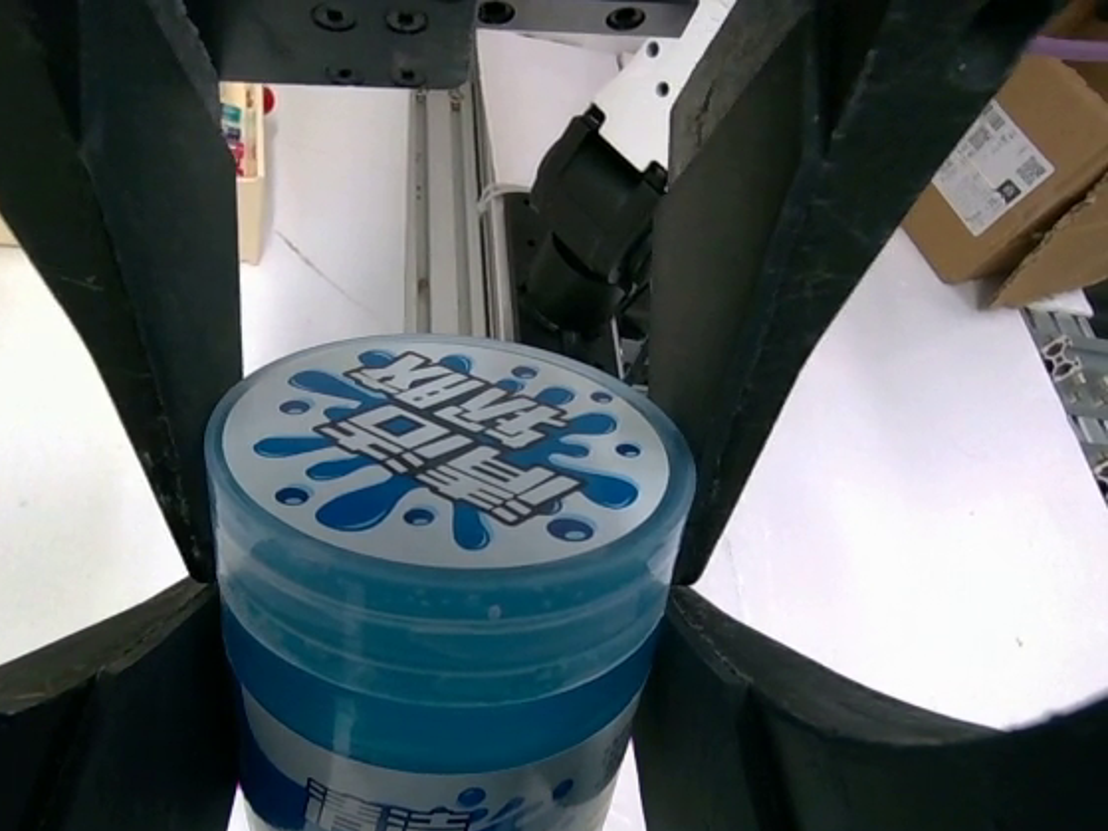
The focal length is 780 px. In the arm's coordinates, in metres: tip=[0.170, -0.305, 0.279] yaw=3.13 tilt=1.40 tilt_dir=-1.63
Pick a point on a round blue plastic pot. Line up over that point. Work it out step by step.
Round blue plastic pot: pixel (448, 514)
Going straight down, the gripper lands at: (442, 570)
Offset right in the image ≈ -0.011 m
Offset up in the image ≈ -0.018 m (measured in the arm's xy plane; from this camera angle, the point appears above the landing spot)
Image right, in the arm's axes = (cos(yaw), sin(yaw)) = (cos(3.13), sin(3.13)) = (-1.000, 0.012)
Image up, in the arm's axes = (-sin(yaw), cos(yaw)) = (-0.012, -1.000)
Move = offset right · image right + offset up · image up = -0.011 · (-1.000, 0.012) + (-0.018) · (-0.012, -1.000) = (0.011, 0.018) m
Goal = tip + move = (0.170, -0.305) + (0.011, 0.018) = (0.181, -0.287) m
Length of the move = √(0.011² + 0.018²) = 0.021 m
Lined up before the move (within 0.02 m)? 0.021 ≥ 0.02, so no
